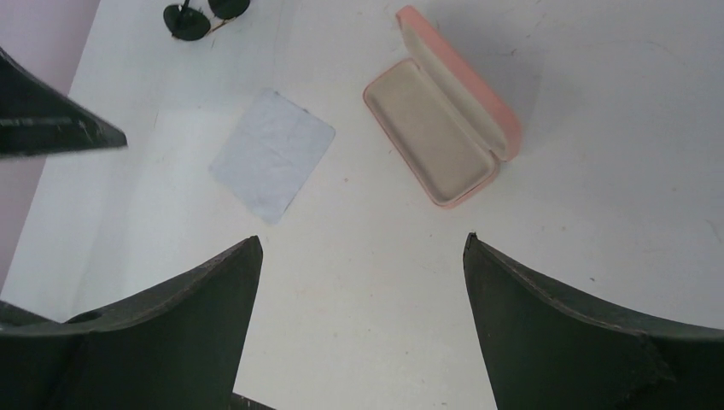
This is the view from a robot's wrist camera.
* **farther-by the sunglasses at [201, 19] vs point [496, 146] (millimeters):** 208
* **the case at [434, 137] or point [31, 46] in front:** case at [434, 137]
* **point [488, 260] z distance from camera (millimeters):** 118
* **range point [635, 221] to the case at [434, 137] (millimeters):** 189
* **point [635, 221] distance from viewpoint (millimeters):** 296
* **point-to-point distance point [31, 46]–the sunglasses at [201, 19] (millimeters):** 370
